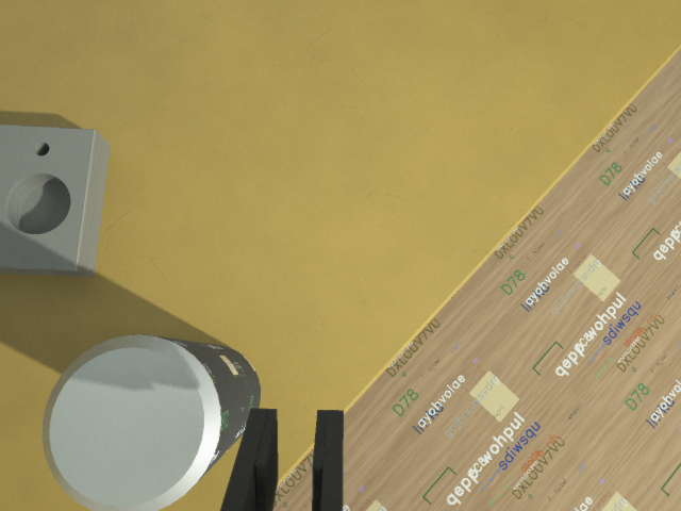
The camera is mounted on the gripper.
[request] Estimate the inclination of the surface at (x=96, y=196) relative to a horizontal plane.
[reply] 90 deg
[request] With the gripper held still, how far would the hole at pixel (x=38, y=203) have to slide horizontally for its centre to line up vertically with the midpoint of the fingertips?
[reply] 6.8 in
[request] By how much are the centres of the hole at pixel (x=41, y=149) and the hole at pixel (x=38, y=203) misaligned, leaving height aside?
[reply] 1.2 in
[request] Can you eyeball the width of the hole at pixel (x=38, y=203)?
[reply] 1.3 in
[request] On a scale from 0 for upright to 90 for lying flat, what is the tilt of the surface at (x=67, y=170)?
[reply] 90 deg
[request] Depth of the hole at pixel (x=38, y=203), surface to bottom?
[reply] 0.6 in
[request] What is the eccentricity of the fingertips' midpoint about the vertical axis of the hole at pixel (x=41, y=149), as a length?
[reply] 7.6 in
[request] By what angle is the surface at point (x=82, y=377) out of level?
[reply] 0 deg
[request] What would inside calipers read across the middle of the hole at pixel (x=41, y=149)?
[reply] 0.3 in
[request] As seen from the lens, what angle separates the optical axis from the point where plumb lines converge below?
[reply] 11 deg
